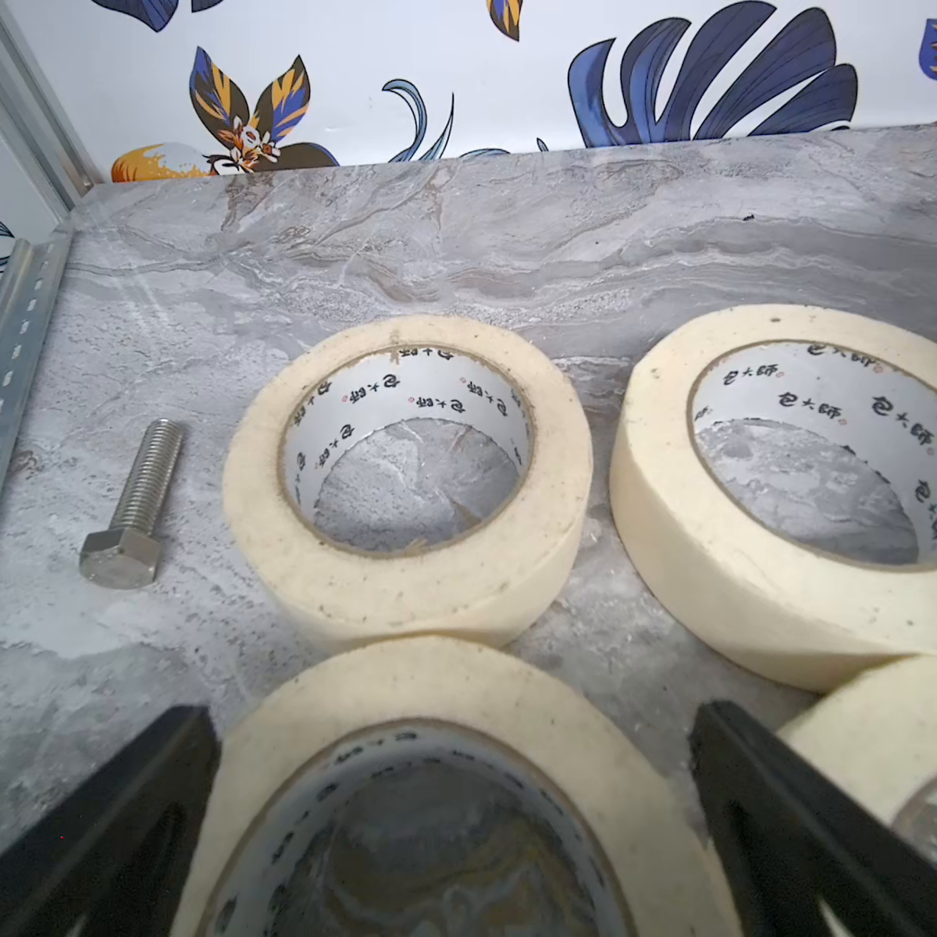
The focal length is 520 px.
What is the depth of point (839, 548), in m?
0.168
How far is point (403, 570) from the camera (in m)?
0.136
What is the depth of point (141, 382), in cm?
24.7
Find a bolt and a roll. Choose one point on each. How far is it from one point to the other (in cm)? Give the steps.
Bolt: pixel (117, 557), depth ≈ 16.8 cm
Roll: pixel (804, 613), depth ≈ 12.2 cm
Difference in the image plane ≈ 18.9 cm
Depth difference = 16.8 - 12.2 = 4.6 cm
Distance = √(difference in the image plane² + depth difference²) = √(18.9² + 4.6²) = 19.5 cm
